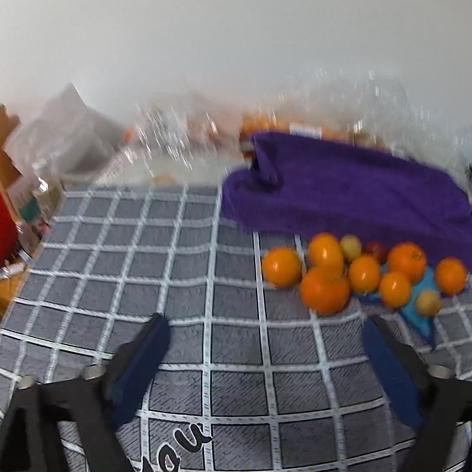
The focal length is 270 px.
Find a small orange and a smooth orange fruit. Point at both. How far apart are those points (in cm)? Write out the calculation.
Small orange: pixel (450, 273), depth ≈ 22.8 cm
Smooth orange fruit: pixel (281, 267), depth ≈ 21.9 cm
Offset in the image plane ≈ 17.8 cm
Depth offset = 22.8 - 21.9 = 0.9 cm
Straight-line distance = sqrt(offset in the image plane^2 + depth offset^2) = sqrt(17.8^2 + 0.9^2) = 17.8 cm
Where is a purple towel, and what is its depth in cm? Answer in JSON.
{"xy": [305, 186], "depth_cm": 34.5}
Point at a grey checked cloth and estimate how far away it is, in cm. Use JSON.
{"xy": [281, 386], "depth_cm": 16.4}
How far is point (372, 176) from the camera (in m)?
0.393
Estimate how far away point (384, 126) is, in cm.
44.5
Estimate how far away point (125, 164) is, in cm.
30.8
